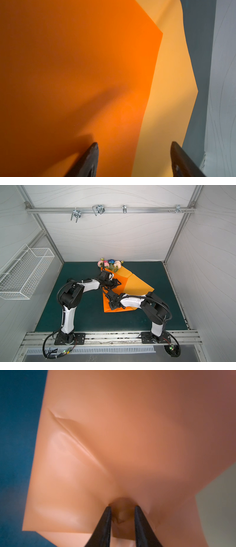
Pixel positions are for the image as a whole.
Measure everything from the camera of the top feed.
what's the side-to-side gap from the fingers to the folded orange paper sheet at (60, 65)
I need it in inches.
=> Something like 1.9 inches left.
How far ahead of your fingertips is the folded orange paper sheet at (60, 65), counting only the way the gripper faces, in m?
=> That'd be 0.014 meters.
